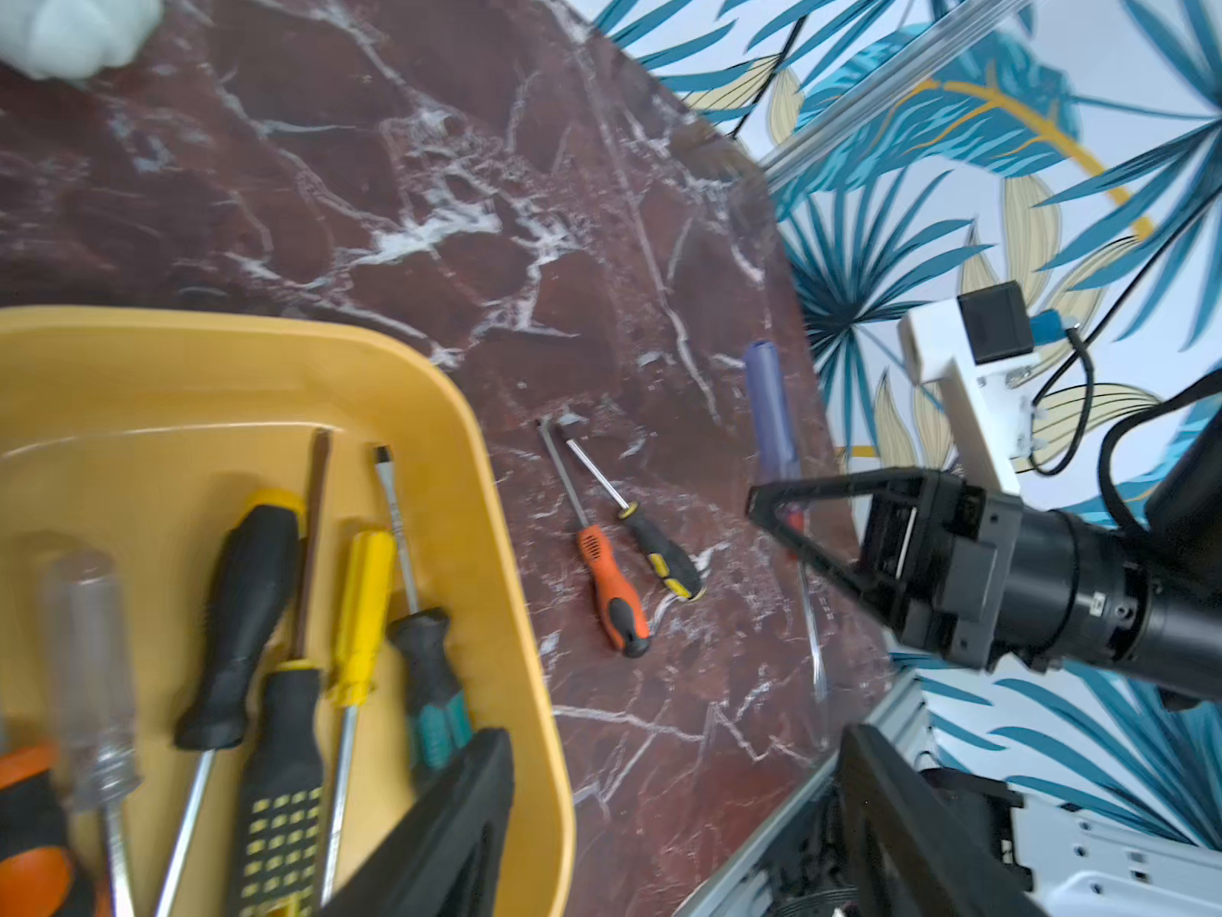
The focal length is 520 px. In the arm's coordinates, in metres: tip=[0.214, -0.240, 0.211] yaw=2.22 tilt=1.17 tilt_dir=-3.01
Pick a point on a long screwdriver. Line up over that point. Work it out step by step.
Long screwdriver: pixel (272, 867)
Going straight down, the gripper lands at: (323, 735)
Error right in the image ≈ -0.009 m
Error up in the image ≈ -0.037 m
Image right, in the arm's axes = (cos(yaw), sin(yaw)) = (cos(2.22), sin(2.22)) = (-0.605, 0.797)
Image up, in the arm's axes = (-sin(yaw), cos(yaw)) = (-0.797, -0.605)
Move = error right * image right + error up * image up = -0.009 * (-0.605, 0.797) + (-0.037) * (-0.797, -0.605) = (0.035, 0.015) m
Target = tip + move = (0.214, -0.240) + (0.035, 0.015) = (0.249, -0.225) m
Distance to move = sqrt(0.035^2 + 0.015^2) = 0.038 m
Already lined up (within 0.02 m)? 0.038 >= 0.02, so no
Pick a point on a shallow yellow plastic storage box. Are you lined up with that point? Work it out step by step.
Shallow yellow plastic storage box: pixel (119, 423)
Going straight down, the gripper lands at: (323, 735)
Error right in the image ≈ -0.090 m
Error up in the image ≈ 0.096 m
Image right, in the arm's axes = (cos(yaw), sin(yaw)) = (cos(2.22), sin(2.22)) = (-0.605, 0.797)
Image up, in the arm's axes = (-sin(yaw), cos(yaw)) = (-0.797, -0.605)
Move = error right * image right + error up * image up = -0.090 * (-0.605, 0.797) + 0.096 * (-0.797, -0.605) = (-0.022, -0.130) m
Target = tip + move = (0.214, -0.240) + (-0.022, -0.130) = (0.192, -0.370) m
Distance to move = sqrt((-0.022)^2 + (-0.130)^2) = 0.132 m
Lined up (within 0.02 m)? 0.132 >= 0.02, so no
